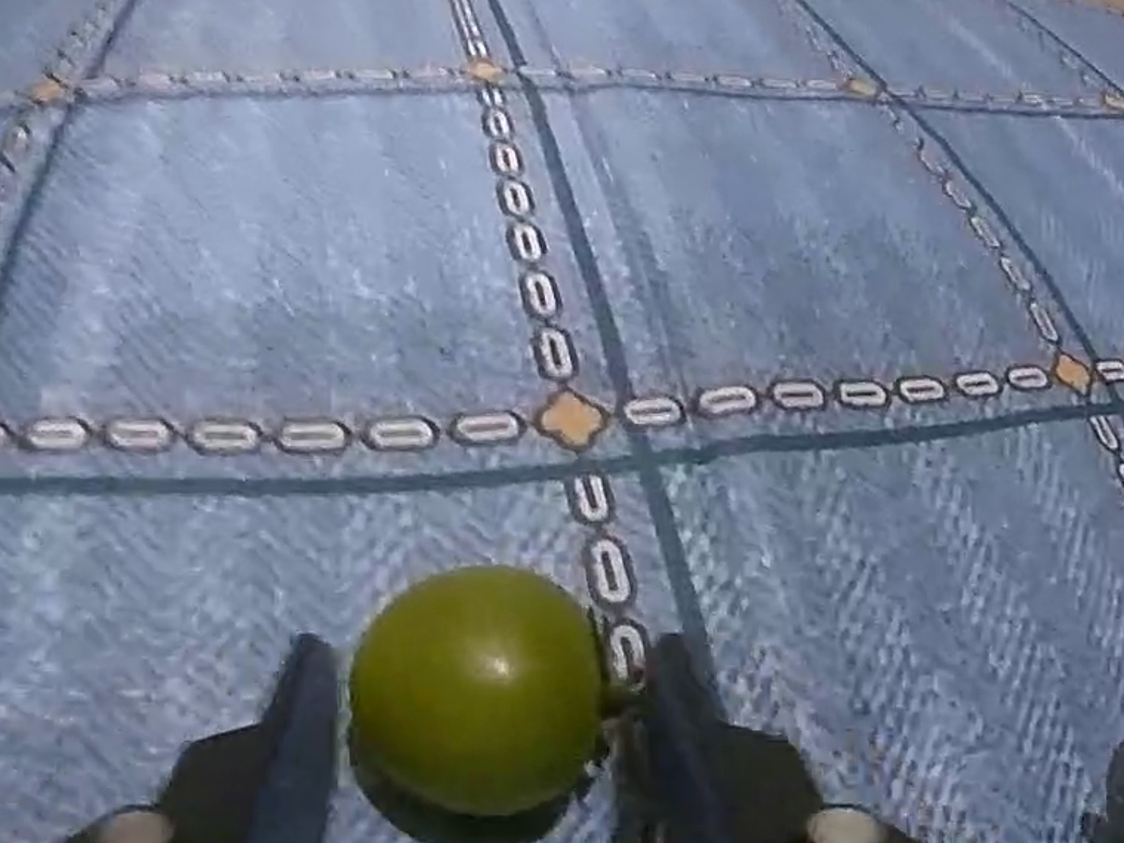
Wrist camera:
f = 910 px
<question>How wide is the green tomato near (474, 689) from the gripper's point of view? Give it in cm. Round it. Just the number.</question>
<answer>3</answer>
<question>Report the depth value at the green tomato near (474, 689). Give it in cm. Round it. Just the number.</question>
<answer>11</answer>
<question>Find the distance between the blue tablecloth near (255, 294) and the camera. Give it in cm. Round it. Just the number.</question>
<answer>18</answer>
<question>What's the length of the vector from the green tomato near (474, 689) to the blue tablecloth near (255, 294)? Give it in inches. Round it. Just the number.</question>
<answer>4</answer>
